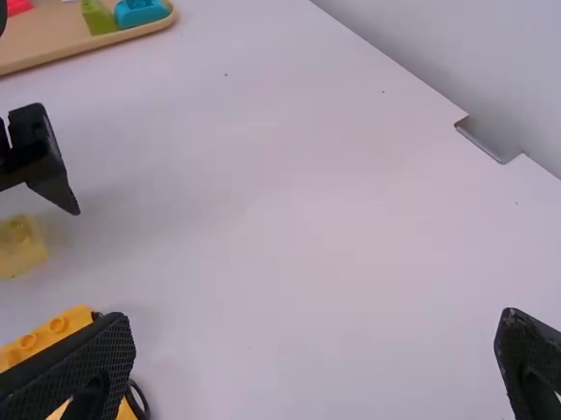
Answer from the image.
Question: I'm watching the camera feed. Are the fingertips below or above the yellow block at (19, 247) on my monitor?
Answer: below

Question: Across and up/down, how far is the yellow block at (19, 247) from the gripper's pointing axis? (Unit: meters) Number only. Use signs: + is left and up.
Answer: (0.204, -0.076)

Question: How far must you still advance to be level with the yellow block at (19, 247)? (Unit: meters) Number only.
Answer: 0.147

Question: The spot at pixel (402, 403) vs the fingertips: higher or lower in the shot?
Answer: lower

